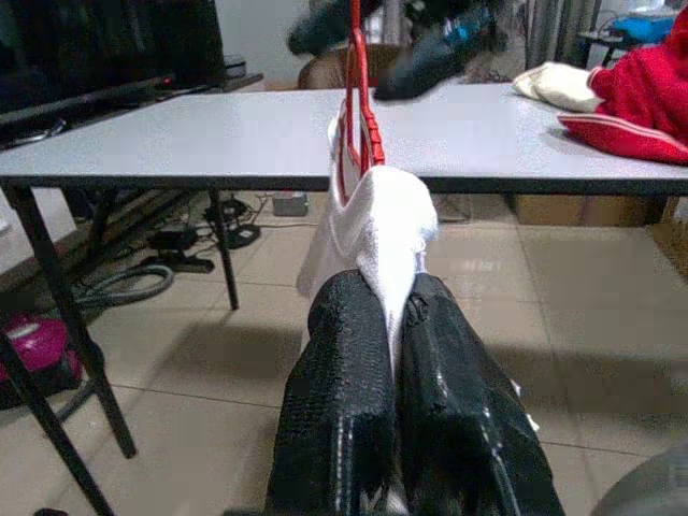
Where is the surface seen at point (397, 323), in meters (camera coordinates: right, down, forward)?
(0.008, 0.011, 0.074)

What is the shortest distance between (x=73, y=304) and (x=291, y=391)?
927 millimetres

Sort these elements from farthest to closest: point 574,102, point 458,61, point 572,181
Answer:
point 574,102, point 572,181, point 458,61

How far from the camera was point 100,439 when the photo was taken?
1.058 meters

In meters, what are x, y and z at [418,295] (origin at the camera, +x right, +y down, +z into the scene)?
(0.012, 0.007, 0.077)

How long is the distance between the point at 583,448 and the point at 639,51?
80.2 centimetres

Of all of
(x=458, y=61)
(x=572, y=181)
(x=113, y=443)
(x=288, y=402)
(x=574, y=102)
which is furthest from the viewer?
(x=113, y=443)

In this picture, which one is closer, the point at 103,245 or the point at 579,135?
the point at 579,135

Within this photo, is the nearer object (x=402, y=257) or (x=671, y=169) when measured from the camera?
(x=402, y=257)

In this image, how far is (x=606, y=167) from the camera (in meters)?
0.503

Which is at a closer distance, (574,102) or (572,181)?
(572,181)

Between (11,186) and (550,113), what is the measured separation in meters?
0.862

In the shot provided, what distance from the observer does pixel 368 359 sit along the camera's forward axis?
6.2 cm

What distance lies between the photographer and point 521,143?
59.3 cm

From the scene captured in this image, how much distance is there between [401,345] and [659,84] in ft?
2.235

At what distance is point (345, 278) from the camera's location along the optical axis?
0.077 m

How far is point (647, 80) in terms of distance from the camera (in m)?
0.591

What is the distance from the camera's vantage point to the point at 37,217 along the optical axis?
2.408ft

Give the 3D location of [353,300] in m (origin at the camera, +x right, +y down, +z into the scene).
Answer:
(0.001, 0.007, 0.072)

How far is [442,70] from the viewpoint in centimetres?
20.1

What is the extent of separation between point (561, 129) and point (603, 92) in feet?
0.293

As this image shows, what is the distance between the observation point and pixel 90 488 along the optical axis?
0.782 metres

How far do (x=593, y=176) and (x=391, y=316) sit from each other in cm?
48.7
